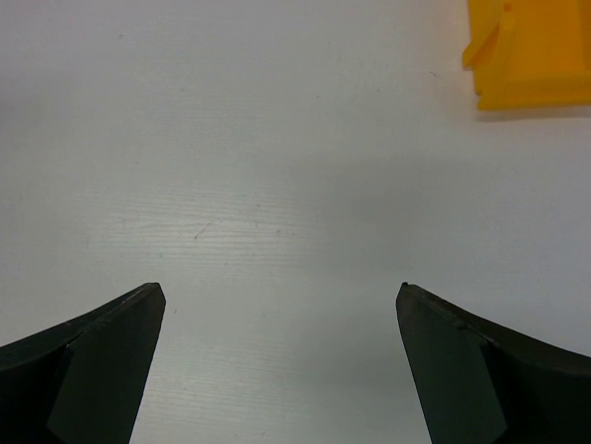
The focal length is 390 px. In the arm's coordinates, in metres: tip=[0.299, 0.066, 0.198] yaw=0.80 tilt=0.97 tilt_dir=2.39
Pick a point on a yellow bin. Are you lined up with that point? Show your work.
Yellow bin: at (531, 54)
Going straight down, the gripper lands at: (289, 285)
Error right in the picture ≈ 0.223 m
Error up in the picture ≈ 0.207 m
Picture right, in the arm's axes = (cos(yaw), sin(yaw)) = (cos(0.80), sin(0.80)) = (0.697, 0.717)
Picture up, in the arm's axes = (-sin(yaw), cos(yaw)) = (-0.717, 0.697)
Move = error right × picture right + error up × picture up = 0.223 × (0.697, 0.717) + 0.207 × (-0.717, 0.697) = (0.007, 0.304) m
New position = tip + move = (0.299, 0.066) + (0.007, 0.304) = (0.306, 0.370) m
Distance to move = √(0.007² + 0.304²) = 0.304 m
Lined up (within 0.02 m)? 0.304 ≥ 0.02, so no
